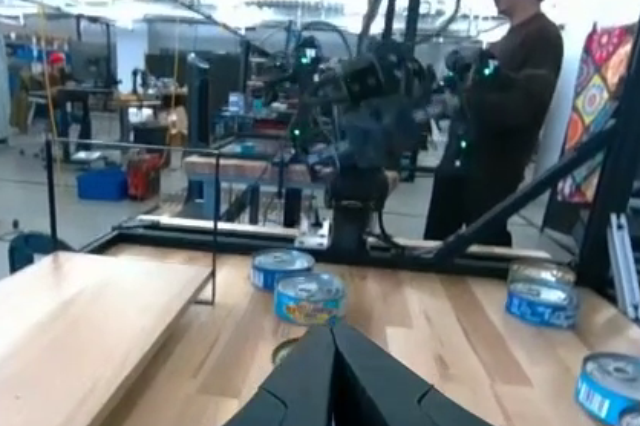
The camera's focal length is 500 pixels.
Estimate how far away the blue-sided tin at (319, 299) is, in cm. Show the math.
Real size ≈ 8.0 cm
Opposite edges: (274, 299), (345, 299)
Apparent size = 345 - 274 = 71 px
Depth = focal length · real size / apparent size = 500 · 8.0 / 71 = 56.3 cm
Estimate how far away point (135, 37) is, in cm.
379.1
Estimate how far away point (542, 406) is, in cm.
42.9
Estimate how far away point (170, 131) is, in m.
3.76
